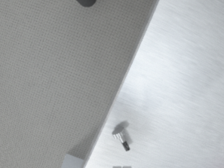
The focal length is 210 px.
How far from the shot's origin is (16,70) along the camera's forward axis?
1.04 m

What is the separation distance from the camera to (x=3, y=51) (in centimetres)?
101.6

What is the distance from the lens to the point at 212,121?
23.3 centimetres

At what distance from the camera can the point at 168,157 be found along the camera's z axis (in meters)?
0.24

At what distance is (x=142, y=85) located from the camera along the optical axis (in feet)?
0.73

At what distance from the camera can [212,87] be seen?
8.78 inches

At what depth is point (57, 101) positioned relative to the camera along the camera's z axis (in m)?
1.08

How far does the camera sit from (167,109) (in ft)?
0.75

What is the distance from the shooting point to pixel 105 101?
108.6cm
